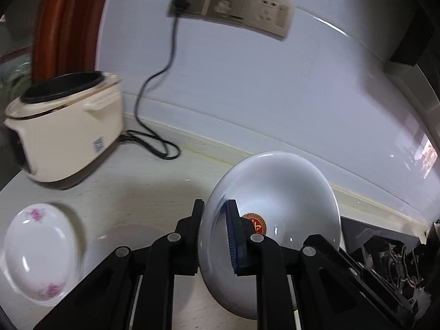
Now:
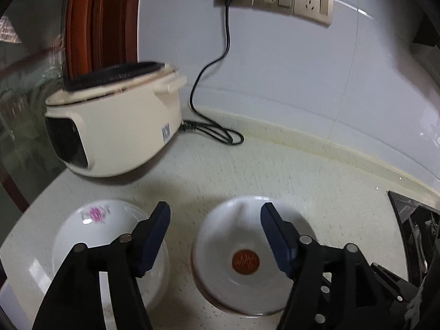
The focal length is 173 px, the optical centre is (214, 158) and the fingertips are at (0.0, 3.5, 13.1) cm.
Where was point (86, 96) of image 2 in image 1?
[33, 111]
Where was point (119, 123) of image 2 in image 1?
[54, 138]
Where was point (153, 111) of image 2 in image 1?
[84, 127]
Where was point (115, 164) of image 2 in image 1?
[53, 172]
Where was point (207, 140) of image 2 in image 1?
[144, 152]
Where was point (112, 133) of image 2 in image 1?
[48, 147]
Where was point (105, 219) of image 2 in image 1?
[40, 220]
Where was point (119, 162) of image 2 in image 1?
[55, 171]
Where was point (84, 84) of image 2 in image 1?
[34, 98]
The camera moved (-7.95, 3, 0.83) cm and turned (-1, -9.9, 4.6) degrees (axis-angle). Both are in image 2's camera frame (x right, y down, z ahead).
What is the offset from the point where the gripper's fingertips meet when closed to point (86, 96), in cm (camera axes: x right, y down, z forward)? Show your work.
Same point in image 1: (33, 111)
Lens distortion: too large to triangulate
Depth by eye: about 15.5 cm
Right of the camera: about -15.4 cm
Down from the camera: about -7.5 cm
From the fingertips = (right, down, depth) - fingertips = (-15.4, -7.5, 15.5) - (0.0, 3.5, 13.1) = (-15.4, -11.0, 2.4) cm
Would closing now pinch that exact spot? no
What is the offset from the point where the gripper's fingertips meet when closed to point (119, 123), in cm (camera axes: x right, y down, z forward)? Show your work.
Same point in image 1: (54, 138)
Lens distortion: too large to triangulate
Depth by eye: about 19.4 cm
Right of the camera: about -12.2 cm
Down from the camera: about -4.5 cm
From the fingertips = (right, down, depth) - fingertips = (-12.2, -4.5, 19.4) - (0.0, 3.5, 13.1) = (-12.2, -8.0, 6.3) cm
Would closing now pinch that exact spot? no
